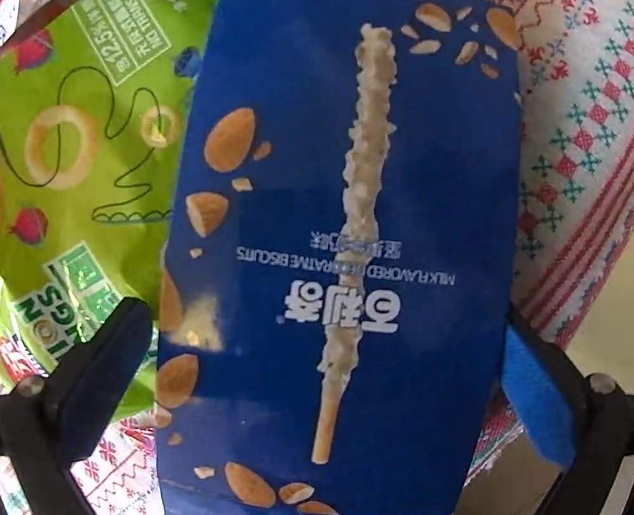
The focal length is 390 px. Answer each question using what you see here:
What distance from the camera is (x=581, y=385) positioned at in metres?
0.070

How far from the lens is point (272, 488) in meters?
0.095

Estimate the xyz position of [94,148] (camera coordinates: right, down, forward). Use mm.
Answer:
(-73, -33, 109)

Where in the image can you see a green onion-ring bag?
(39, 174)

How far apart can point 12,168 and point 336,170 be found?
0.108 metres

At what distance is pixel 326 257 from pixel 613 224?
93mm

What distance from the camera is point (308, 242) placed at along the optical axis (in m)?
0.091

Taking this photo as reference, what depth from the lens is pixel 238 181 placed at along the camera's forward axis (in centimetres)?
9.0

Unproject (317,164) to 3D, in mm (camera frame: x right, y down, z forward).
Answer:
(0, -22, 90)

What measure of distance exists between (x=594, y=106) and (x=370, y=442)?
12.3cm

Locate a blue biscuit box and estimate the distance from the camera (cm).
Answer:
[337,250], 9.1 cm

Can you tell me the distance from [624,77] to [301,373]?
139 millimetres

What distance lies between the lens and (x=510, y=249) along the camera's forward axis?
3.65 inches

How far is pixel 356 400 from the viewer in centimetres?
9.3

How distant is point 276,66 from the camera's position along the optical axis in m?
0.088

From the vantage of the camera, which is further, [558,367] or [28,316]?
[28,316]

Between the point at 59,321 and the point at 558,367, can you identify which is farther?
the point at 59,321

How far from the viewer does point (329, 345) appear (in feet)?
0.302
